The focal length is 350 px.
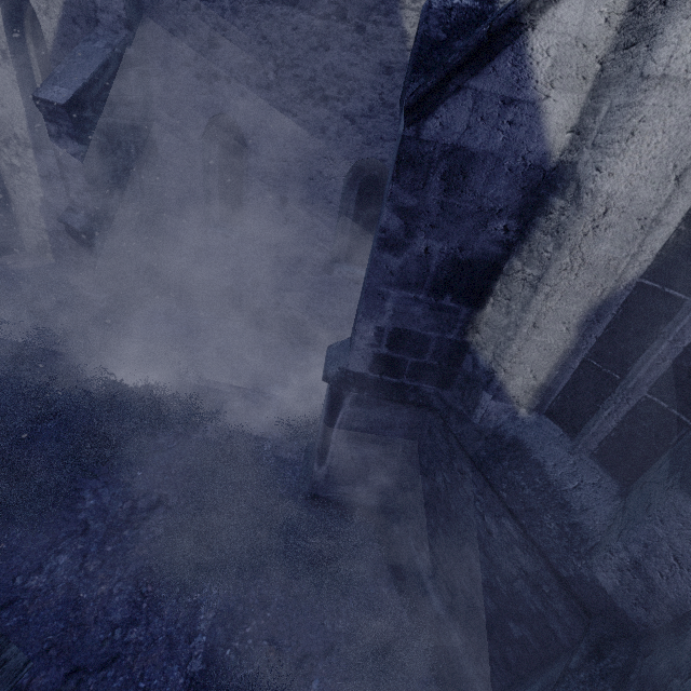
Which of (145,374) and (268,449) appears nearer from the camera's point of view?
(268,449)

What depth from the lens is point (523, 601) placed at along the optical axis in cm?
279

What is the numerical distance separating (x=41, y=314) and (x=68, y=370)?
7.65 ft

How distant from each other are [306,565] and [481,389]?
294 cm

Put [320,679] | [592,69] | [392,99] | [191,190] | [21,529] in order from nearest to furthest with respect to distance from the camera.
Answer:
[592,69] → [320,679] → [21,529] → [392,99] → [191,190]

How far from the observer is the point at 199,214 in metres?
7.30

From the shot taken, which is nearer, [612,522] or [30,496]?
[612,522]

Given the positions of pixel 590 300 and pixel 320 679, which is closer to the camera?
pixel 590 300

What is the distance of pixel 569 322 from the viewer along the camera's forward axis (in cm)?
263

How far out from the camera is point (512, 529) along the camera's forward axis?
283cm

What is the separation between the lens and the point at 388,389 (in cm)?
367

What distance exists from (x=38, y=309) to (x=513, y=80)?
28.5ft

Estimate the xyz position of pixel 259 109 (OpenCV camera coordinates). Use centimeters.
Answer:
(-146, -402, 589)

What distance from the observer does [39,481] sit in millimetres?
4203

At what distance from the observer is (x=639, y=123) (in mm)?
1973

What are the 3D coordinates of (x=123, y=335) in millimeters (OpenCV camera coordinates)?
(-4202, -194, 6543)

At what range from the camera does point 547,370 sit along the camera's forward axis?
2883mm

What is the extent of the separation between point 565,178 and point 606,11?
89cm

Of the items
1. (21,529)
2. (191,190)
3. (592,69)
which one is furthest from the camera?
(191,190)

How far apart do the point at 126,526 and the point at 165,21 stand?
25.5 feet

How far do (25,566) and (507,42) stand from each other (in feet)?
21.1

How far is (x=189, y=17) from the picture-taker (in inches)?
220

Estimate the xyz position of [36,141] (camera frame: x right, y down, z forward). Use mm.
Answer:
(-6687, -4400, 7469)
